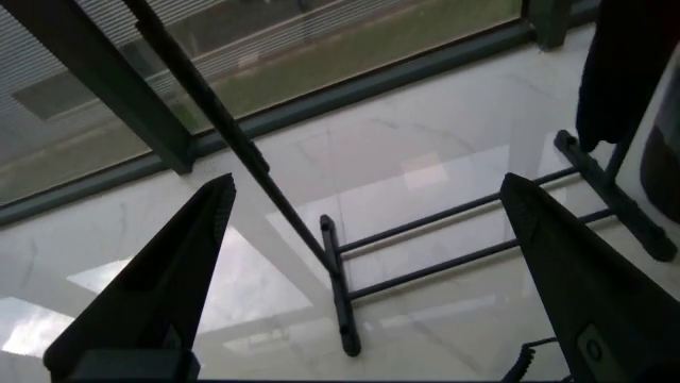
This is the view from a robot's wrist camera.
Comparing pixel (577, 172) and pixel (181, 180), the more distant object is pixel (181, 180).
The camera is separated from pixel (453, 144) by 42 inches.
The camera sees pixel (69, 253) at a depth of 50 inches.
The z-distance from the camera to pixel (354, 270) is 36 inches.
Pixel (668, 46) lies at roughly 17 inches from the camera.
